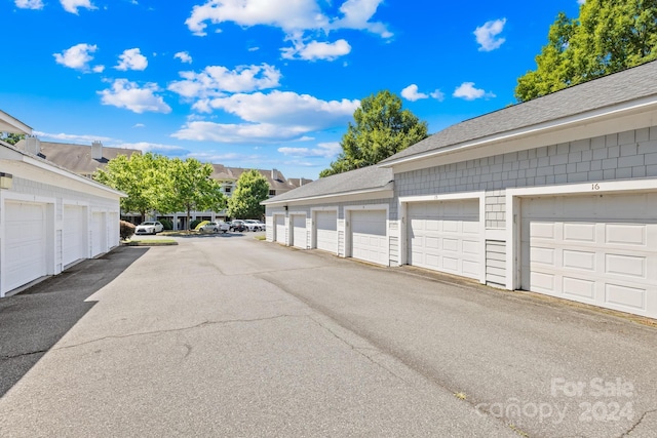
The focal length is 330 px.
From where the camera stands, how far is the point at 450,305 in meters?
6.51

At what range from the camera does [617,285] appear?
587 centimetres

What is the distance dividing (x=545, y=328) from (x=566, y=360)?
1233 mm

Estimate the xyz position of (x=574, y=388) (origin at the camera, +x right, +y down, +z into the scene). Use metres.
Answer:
(2.45, 1.69, 3.34)

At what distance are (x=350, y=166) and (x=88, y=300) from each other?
3157 centimetres

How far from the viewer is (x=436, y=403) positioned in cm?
310

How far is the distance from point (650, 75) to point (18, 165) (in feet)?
45.0

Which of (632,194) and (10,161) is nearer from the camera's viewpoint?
(632,194)

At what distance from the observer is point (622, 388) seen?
332 centimetres

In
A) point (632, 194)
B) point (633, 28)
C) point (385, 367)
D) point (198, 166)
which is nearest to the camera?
point (385, 367)

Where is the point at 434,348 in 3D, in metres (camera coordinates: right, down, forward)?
(1.39, 1.70, 4.39)

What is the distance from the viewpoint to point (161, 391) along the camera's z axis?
11.0 feet

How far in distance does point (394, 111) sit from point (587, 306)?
32436mm

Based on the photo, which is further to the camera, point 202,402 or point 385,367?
point 385,367

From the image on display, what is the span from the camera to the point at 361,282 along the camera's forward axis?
29.3 feet

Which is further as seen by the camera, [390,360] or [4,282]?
[4,282]

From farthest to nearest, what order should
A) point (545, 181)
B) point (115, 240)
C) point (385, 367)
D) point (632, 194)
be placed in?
point (115, 240) → point (545, 181) → point (632, 194) → point (385, 367)

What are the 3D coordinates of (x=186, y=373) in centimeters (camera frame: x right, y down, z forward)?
(-157, 172, 371)

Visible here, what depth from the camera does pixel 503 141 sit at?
753 centimetres

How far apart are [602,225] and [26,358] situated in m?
9.06

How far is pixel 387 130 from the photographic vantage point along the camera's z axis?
1374 inches

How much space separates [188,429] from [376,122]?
36347 mm

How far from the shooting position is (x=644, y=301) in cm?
556
